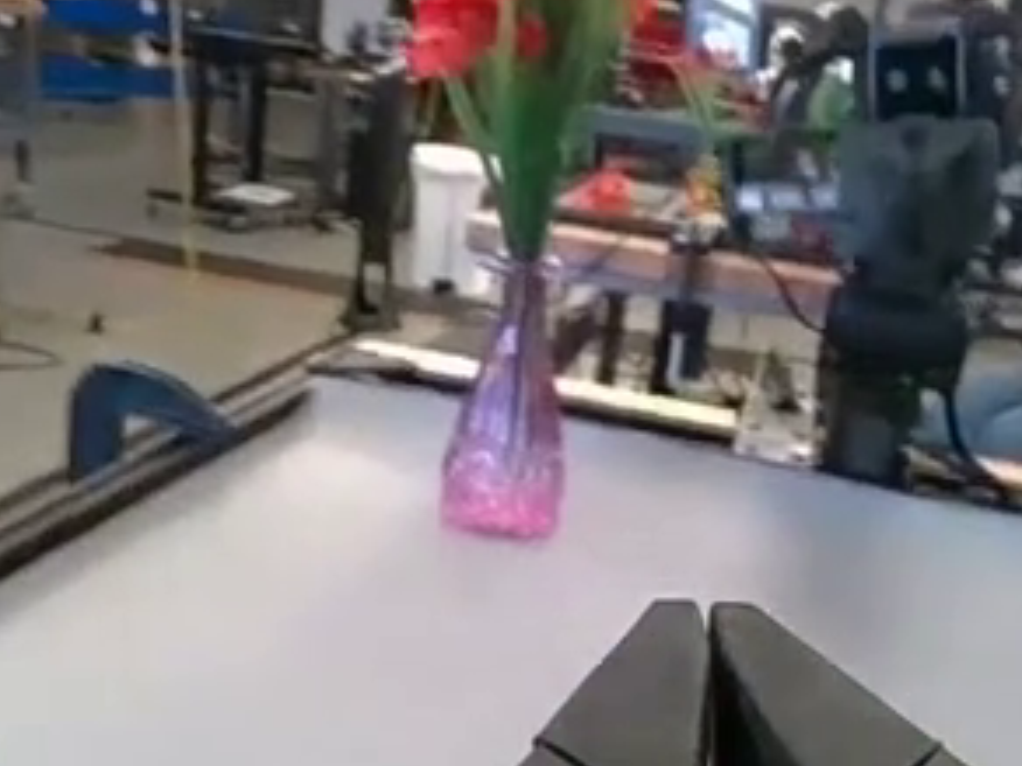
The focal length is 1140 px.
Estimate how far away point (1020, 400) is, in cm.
211.5
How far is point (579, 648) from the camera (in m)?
0.481
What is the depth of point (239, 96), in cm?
562.1
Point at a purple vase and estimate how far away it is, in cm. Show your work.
Location: (505, 452)
Endpoints: (463, 400), (558, 400)
Size in pixels = 558 - 463 = 95 px
True size ~ 4.9 cm
Distance from the camera = focal length * true size / size in pixels = 1140 * 4.9 / 95 = 58.8 cm
